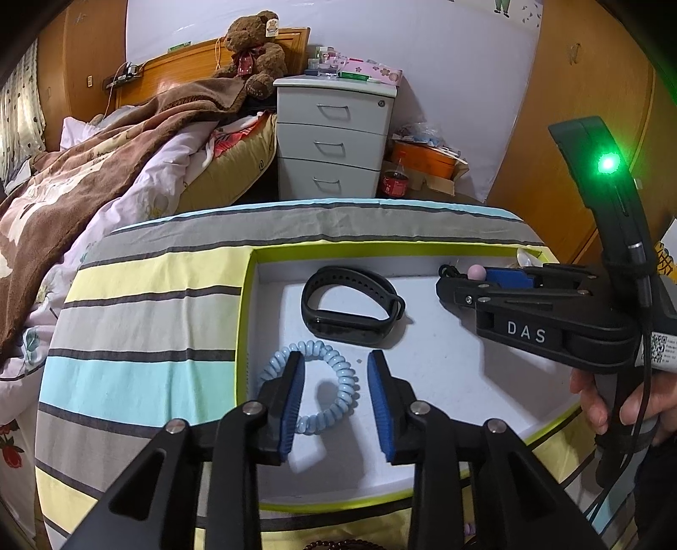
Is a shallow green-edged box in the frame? yes
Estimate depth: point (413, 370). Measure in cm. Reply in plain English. Around 15.1 centimeters.
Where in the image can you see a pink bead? (475, 270)
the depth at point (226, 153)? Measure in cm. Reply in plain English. Around 63.2 centimeters.
